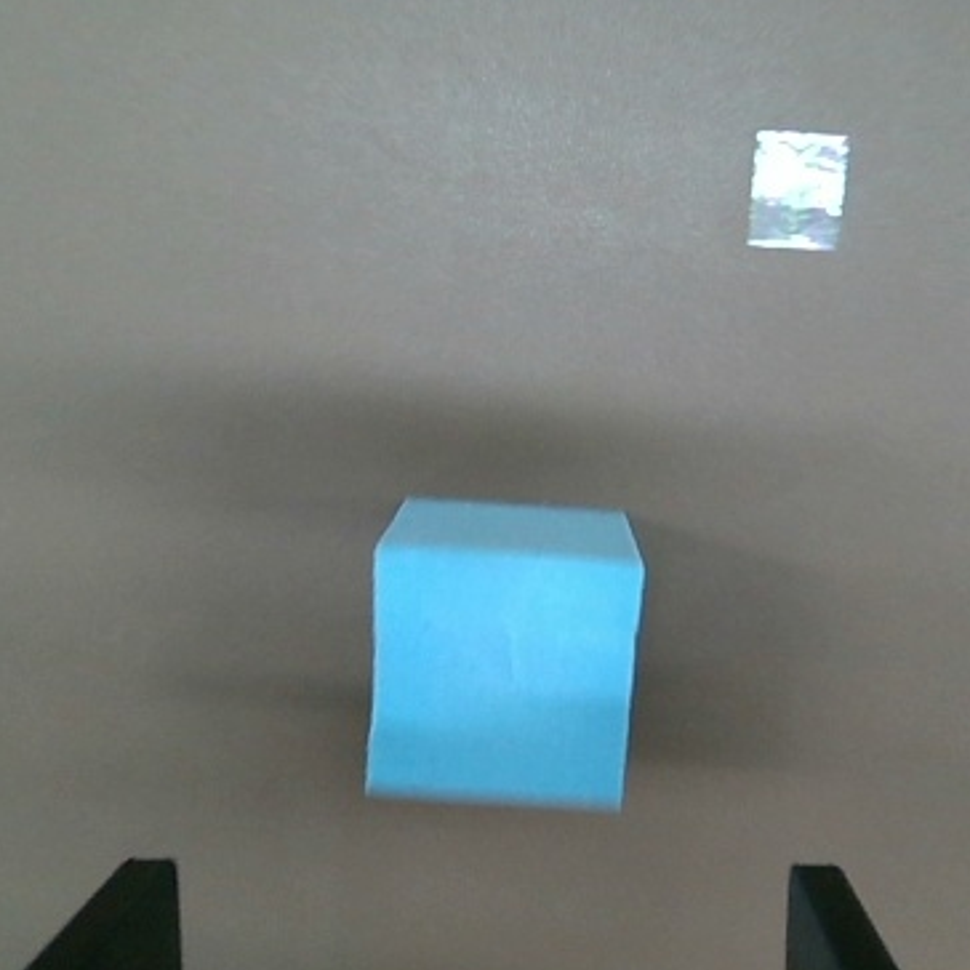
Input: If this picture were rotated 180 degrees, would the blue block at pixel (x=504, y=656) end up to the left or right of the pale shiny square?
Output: right
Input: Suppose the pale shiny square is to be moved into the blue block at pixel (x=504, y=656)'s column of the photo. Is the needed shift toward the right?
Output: no
